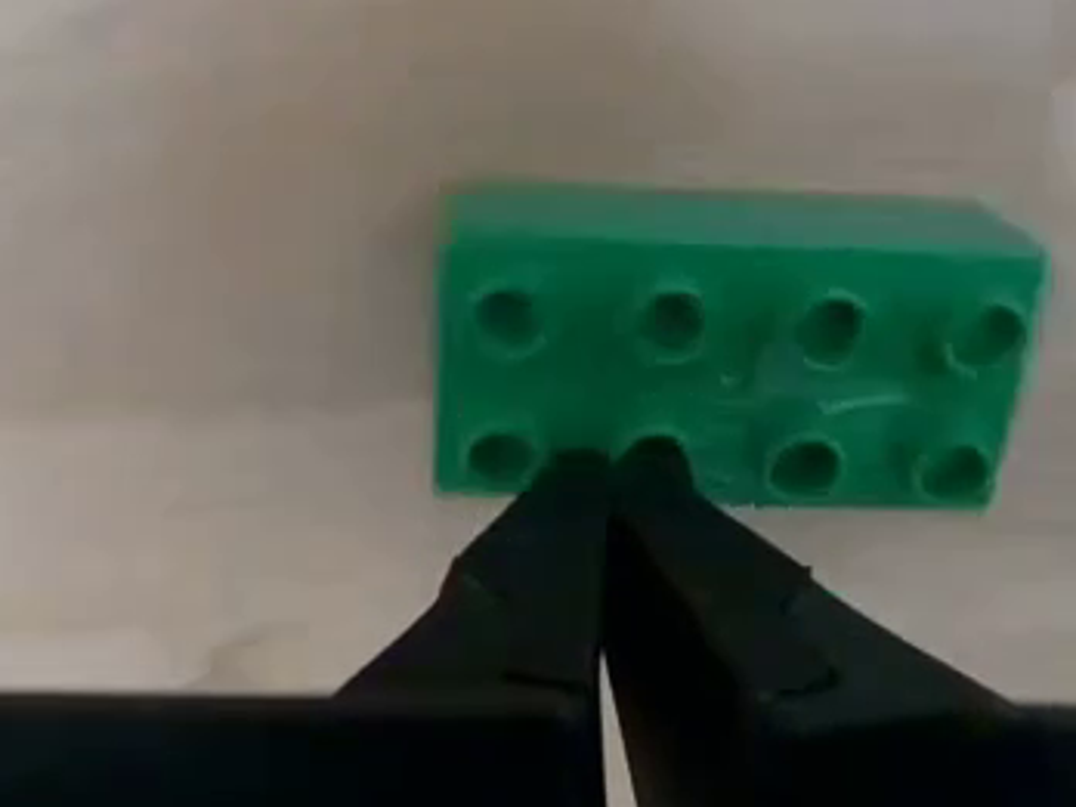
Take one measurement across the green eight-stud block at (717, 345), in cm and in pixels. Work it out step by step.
Real span ≈ 6.3 cm
Edge pixels: (440, 336), (1027, 357)
Span in the image = √((1027 − 440)² + (357 − 336)²) = 587 px
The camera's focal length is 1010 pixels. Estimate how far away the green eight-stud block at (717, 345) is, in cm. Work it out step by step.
Depth = focal length × real span ÷ span in the image = 1010 × 6.3 ÷ 587 = 10.8 cm
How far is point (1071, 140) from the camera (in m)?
0.111
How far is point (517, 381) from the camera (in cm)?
10.9
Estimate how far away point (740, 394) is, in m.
0.109
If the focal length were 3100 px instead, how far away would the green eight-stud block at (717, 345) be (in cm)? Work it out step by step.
Depth = focal length × real span ÷ span in the image = 3100 × 6.3 ÷ 587 = 33.3 cm
